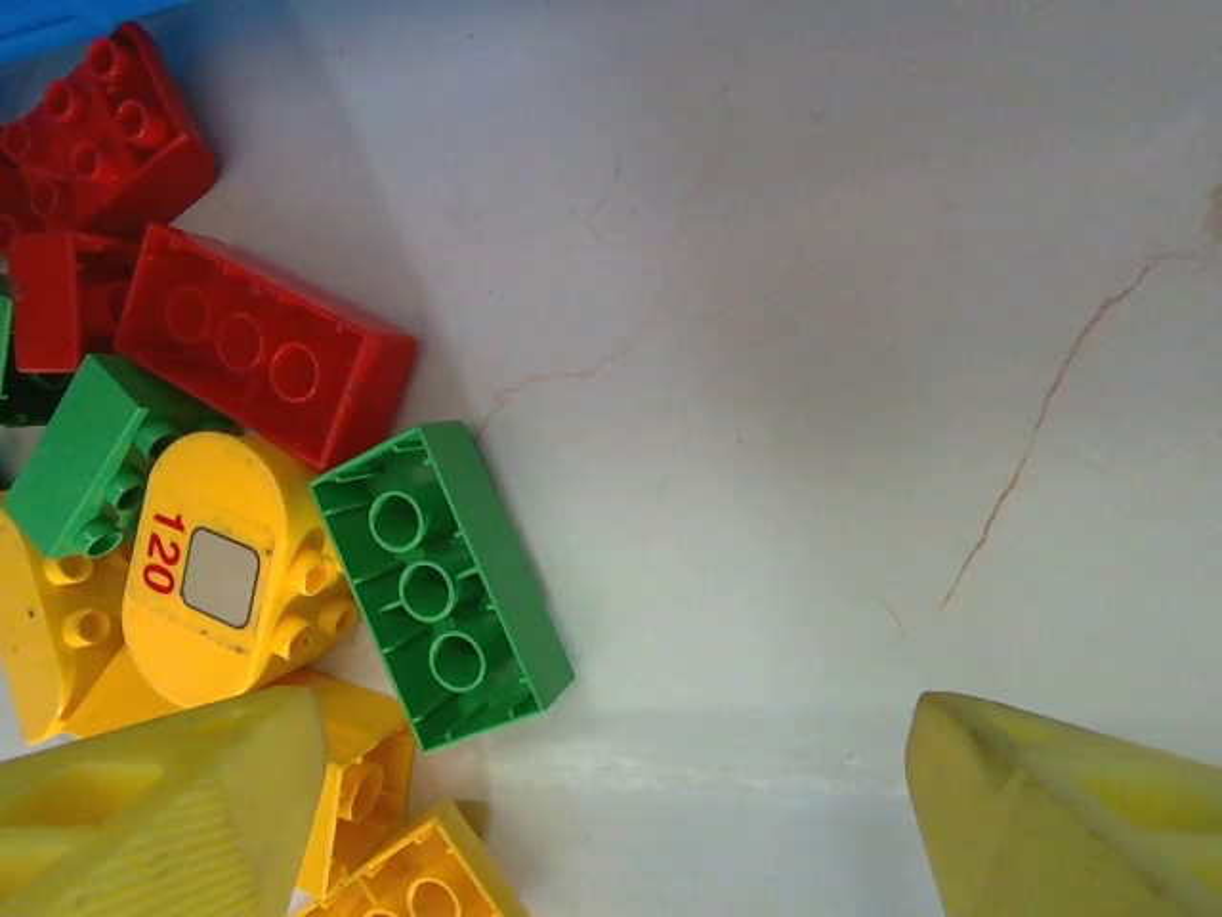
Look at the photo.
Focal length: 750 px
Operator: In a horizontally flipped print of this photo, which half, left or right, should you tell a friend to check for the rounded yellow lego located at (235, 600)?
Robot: right
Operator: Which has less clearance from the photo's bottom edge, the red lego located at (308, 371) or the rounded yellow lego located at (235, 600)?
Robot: the rounded yellow lego
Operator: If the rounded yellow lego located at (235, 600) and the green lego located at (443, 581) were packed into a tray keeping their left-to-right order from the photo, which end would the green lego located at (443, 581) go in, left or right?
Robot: right
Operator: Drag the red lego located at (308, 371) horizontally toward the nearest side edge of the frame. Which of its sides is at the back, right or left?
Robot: right
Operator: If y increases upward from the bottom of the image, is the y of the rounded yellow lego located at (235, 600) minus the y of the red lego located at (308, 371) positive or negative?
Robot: negative
